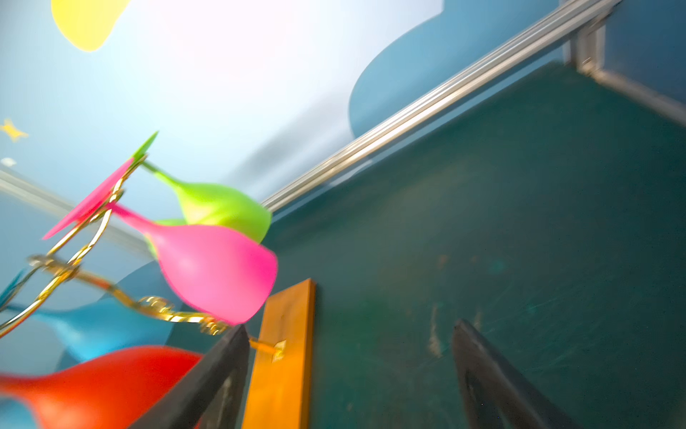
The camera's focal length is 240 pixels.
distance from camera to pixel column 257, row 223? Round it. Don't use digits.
thirteen inches
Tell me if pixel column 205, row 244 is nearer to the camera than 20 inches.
yes
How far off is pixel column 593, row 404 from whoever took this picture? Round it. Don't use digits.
eight inches
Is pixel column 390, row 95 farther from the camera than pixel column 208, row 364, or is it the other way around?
pixel column 390, row 95
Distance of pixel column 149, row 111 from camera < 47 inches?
yes
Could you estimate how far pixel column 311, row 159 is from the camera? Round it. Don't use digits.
twenty-three inches
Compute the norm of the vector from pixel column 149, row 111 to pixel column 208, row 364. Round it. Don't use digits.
twenty-four inches
